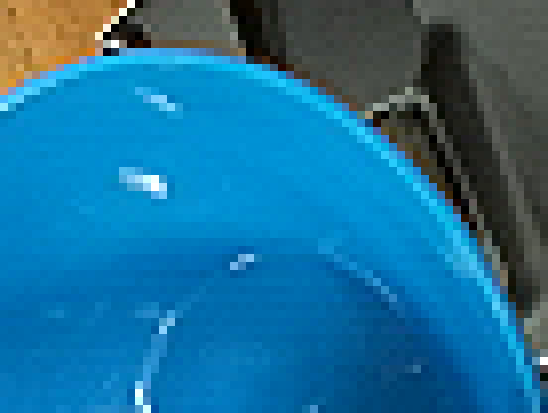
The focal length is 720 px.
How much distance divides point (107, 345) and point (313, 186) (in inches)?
2.95

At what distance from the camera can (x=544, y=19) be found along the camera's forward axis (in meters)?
0.481

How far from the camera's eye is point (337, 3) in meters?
0.644

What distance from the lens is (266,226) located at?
179 millimetres

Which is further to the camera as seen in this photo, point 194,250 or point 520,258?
point 520,258

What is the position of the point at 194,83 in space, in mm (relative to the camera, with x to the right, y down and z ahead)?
(-15, -25, 147)

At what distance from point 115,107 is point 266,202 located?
3.9cm

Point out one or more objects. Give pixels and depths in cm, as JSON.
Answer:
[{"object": "blue bowl", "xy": [154, 329], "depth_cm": 20.1}]

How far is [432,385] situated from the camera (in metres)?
0.159

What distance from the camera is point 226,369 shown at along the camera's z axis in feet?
0.639

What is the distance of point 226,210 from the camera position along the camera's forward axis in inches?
7.05

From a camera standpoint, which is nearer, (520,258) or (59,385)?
(59,385)

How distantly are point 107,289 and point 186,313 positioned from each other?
0.068 ft

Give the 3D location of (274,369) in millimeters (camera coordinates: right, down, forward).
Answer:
(1, 41, 189)

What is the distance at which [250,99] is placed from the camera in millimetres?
144

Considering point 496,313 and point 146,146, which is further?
point 146,146

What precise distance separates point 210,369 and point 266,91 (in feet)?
0.285

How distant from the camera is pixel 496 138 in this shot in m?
0.513
